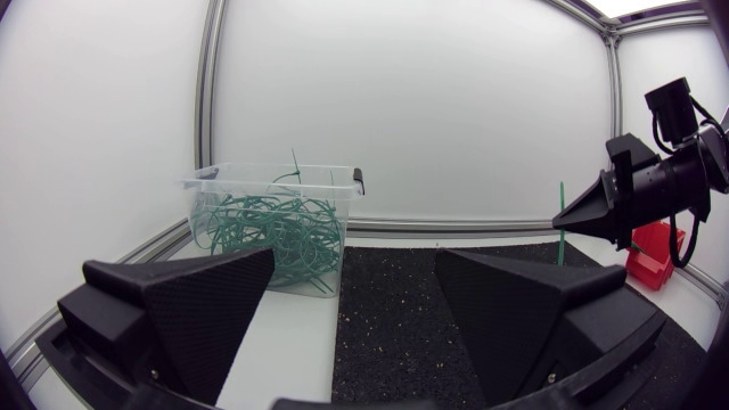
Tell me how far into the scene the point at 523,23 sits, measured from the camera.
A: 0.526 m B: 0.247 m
A
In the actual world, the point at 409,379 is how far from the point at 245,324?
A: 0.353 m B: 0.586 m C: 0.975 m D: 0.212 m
D
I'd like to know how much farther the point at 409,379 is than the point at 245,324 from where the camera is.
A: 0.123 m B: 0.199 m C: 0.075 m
A
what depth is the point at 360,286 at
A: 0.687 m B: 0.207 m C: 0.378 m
C
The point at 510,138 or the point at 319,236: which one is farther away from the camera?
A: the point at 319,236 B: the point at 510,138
B
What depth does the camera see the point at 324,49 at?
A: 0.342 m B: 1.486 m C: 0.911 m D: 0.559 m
D
